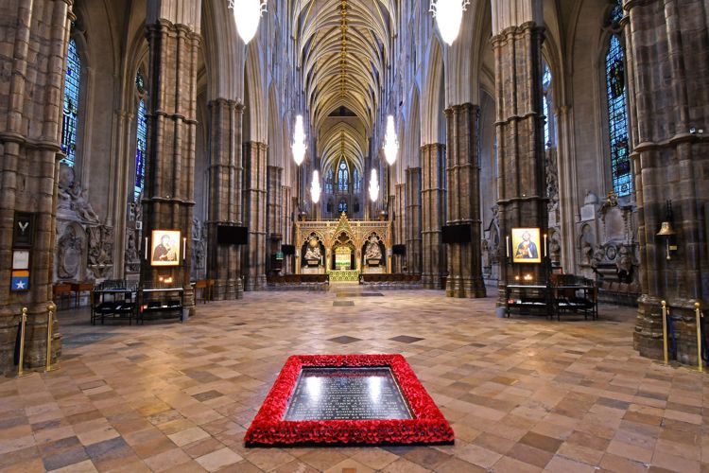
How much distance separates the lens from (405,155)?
3169 centimetres

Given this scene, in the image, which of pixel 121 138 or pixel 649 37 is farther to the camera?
pixel 121 138

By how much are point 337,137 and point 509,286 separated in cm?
6469

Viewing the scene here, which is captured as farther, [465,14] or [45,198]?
[465,14]

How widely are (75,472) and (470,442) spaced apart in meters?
3.38

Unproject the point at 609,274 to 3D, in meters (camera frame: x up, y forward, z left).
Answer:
(-1.85, 17.42, -12.30)

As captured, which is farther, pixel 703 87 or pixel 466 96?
pixel 466 96

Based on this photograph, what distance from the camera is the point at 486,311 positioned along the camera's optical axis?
40.5 ft

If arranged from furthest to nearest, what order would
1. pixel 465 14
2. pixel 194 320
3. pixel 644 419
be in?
1. pixel 465 14
2. pixel 194 320
3. pixel 644 419

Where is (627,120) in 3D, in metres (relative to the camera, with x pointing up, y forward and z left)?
(5.96, 18.59, -14.05)

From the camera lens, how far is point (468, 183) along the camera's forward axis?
707 inches

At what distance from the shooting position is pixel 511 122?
12758 millimetres

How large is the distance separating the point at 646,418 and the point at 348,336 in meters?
5.47

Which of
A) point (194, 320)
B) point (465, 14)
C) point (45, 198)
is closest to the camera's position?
point (45, 198)

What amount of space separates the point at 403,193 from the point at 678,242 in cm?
2839

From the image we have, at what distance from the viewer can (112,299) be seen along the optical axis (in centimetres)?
1391

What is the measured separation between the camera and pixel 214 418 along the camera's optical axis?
3920 mm

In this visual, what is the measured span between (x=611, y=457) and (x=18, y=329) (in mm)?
8222

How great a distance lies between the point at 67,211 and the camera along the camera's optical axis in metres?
16.3

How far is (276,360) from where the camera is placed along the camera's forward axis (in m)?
6.18

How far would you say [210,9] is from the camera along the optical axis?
1722 cm

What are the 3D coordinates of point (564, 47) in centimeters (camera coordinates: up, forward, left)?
(1122, 2147, -1251)

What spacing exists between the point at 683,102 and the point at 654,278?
3.22m
